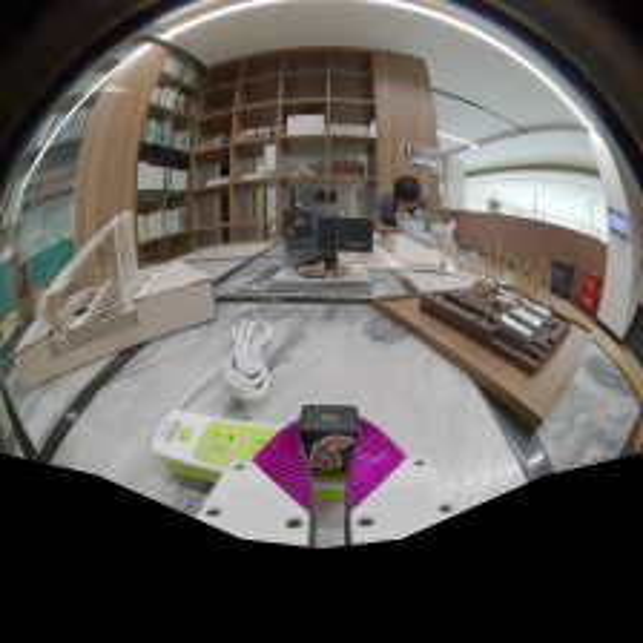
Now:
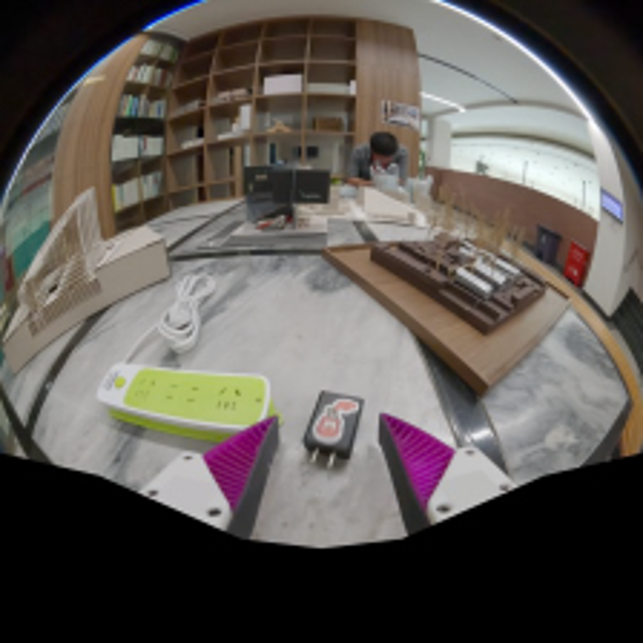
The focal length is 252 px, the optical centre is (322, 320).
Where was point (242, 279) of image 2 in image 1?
[299, 328]
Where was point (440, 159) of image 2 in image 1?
[455, 200]
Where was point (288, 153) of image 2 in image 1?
[307, 197]
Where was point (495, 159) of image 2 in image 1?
[506, 195]
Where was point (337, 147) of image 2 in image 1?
[354, 191]
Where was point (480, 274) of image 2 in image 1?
[521, 319]
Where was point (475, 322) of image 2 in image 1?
[522, 366]
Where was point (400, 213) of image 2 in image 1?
[432, 261]
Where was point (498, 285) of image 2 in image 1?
[535, 328]
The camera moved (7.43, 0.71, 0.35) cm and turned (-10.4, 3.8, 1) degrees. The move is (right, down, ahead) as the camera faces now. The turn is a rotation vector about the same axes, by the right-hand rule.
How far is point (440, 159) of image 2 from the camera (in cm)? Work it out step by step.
Same point in image 1: (455, 200)
Lens distortion: too large to triangulate
Depth by eye: about 531.9 cm
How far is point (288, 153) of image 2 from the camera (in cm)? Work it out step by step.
Same point in image 1: (307, 197)
Lens distortion: too large to triangulate
Depth by eye: about 523.9 cm
